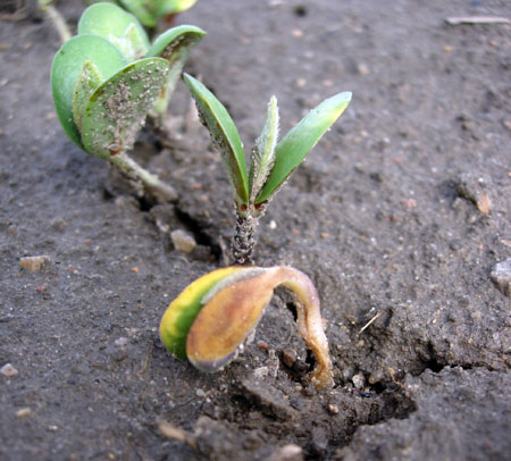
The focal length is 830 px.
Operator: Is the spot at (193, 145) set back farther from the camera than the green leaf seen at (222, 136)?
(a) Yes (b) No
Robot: (a) Yes
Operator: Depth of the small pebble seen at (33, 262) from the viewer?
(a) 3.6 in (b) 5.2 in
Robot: (b) 5.2 in
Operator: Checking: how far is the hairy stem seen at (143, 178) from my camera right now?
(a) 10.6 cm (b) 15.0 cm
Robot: (b) 15.0 cm
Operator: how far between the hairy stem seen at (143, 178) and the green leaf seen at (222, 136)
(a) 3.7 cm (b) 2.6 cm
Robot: (a) 3.7 cm
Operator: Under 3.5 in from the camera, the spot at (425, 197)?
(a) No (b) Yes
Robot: (a) No
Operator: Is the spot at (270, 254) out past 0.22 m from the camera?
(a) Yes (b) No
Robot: (b) No
